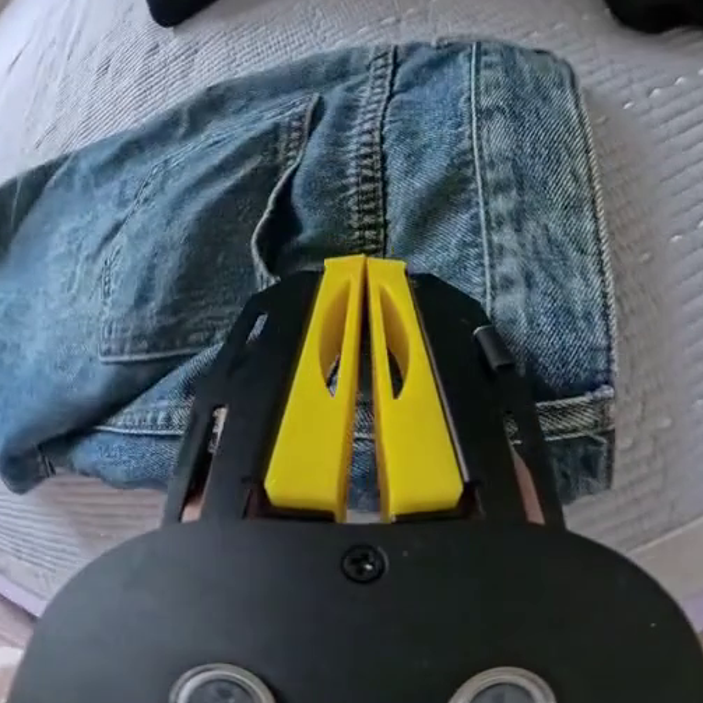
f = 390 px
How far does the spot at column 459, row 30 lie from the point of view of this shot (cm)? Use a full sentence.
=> From the lens, the spot at column 459, row 30 is about 18.0 centimetres away.
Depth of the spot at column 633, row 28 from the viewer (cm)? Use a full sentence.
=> The spot at column 633, row 28 lies at roughly 13.5 centimetres from the camera.
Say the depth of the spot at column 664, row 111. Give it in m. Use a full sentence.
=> The spot at column 664, row 111 lies at roughly 0.133 metres from the camera.
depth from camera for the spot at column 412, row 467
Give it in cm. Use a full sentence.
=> The spot at column 412, row 467 has a depth from the camera of 7.0 centimetres.
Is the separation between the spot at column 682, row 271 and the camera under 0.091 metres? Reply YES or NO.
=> NO.
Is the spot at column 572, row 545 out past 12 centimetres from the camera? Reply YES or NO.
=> NO.
